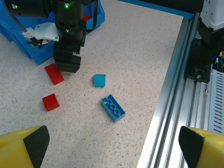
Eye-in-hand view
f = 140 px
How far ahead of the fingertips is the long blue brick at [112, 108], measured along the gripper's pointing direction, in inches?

Something like 8.3 in.

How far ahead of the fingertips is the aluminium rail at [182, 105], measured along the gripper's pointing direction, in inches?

Something like 9.2 in.

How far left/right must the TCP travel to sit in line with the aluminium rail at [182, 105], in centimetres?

Should be 18.3 cm right.

